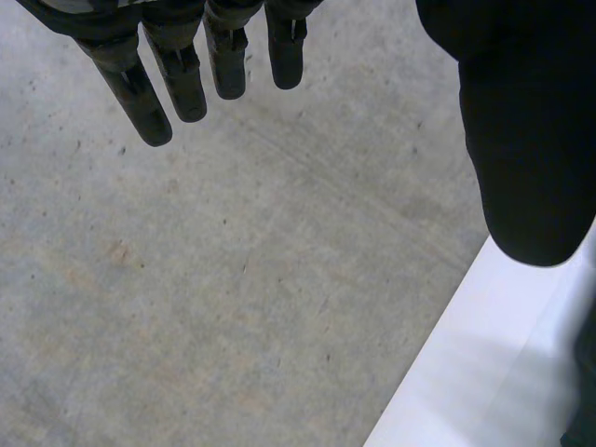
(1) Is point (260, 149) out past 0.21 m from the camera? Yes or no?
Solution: Yes
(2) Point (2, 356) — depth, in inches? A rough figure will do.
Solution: ~18 in
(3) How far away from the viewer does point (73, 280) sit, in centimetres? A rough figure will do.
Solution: ~48 cm
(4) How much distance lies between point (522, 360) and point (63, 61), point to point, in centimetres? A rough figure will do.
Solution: ~67 cm
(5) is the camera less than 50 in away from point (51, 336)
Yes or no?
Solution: Yes
